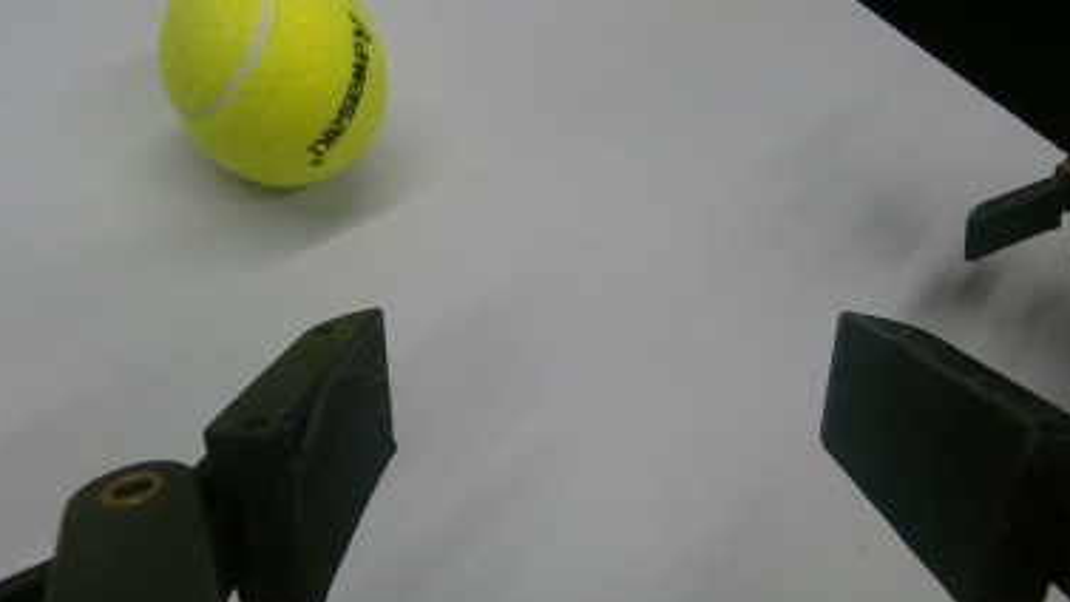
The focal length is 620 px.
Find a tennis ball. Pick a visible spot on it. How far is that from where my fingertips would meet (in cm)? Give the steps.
Where the fingertips would meet: pixel (600, 352), depth ~ 11.2 cm
Tennis ball: pixel (271, 63), depth ~ 16.5 cm
Forward = object depth - fingertip depth = 16.5 - 11.2 = 5.3 cm
Right of the fingertips ~ -8.4 cm
Down from the fingertips ~ -7.7 cm
Distance = sqrt(forward**2 + right**2 + down**2) = sqrt(5.3**2 + (-8.4)**2 + (-7.7)**2) = 12.6 cm
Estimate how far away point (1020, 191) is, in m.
0.26
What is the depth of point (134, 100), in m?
0.22
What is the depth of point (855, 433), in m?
0.09
